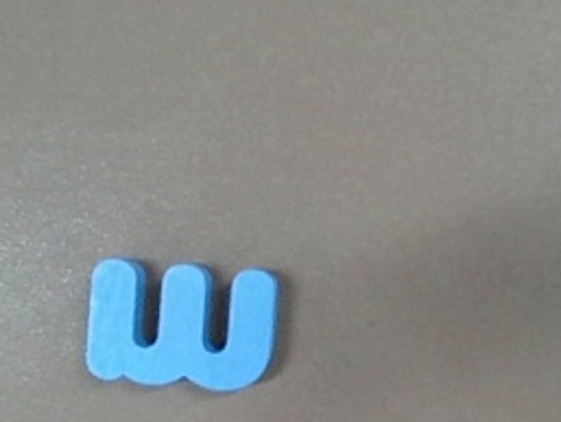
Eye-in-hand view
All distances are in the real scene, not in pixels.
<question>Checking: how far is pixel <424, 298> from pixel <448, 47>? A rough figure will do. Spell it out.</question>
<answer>Fifty-one millimetres</answer>
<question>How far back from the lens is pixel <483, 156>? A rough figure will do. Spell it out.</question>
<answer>One hundred seventy-one millimetres</answer>
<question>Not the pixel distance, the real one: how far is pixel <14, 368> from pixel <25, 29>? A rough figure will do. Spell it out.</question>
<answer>Seventy-one millimetres</answer>
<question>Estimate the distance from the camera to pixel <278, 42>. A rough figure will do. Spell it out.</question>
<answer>One hundred seventy-seven millimetres</answer>
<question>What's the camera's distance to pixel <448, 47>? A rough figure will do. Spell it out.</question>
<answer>One hundred seventy-three millimetres</answer>
